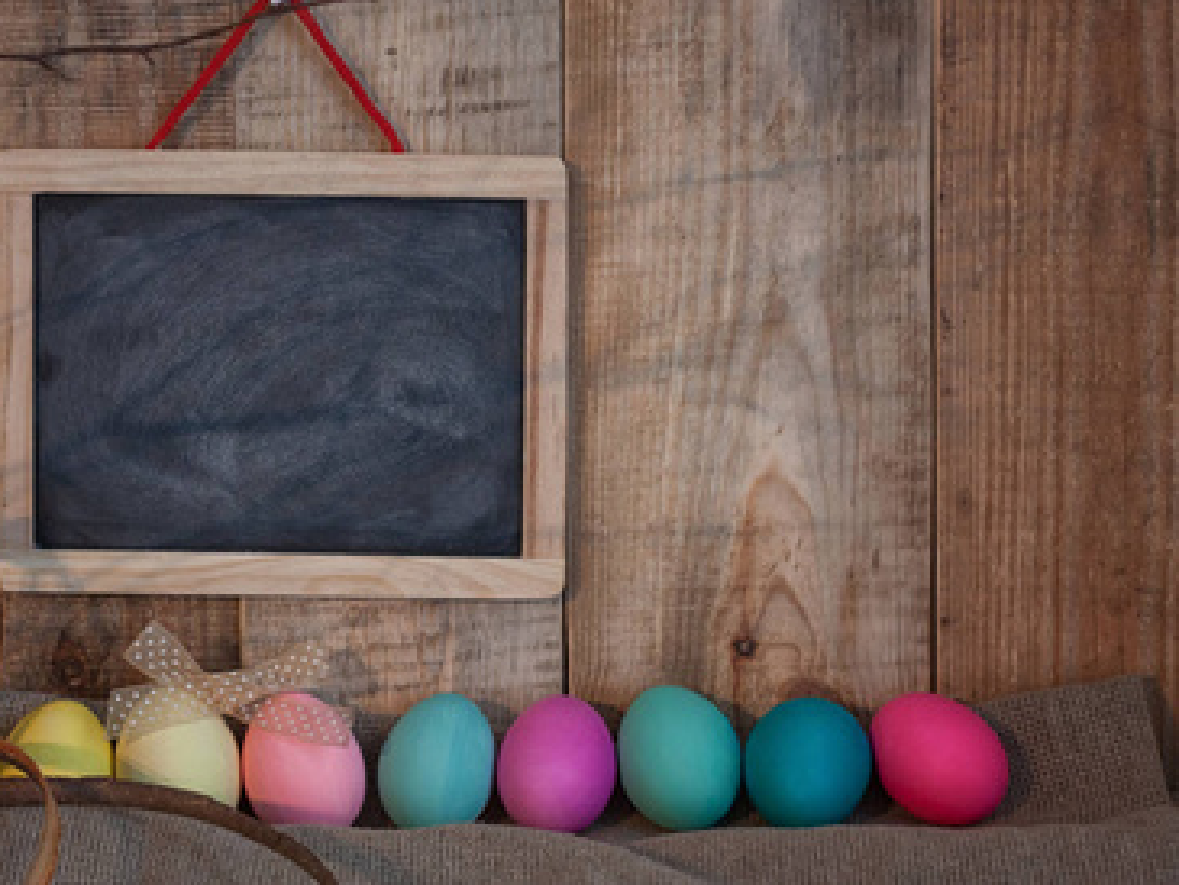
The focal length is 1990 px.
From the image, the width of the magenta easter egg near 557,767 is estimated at 5 cm.
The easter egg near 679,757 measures 5 cm across.
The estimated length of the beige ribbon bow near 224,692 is 10 cm.
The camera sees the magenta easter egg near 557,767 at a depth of 81 cm.
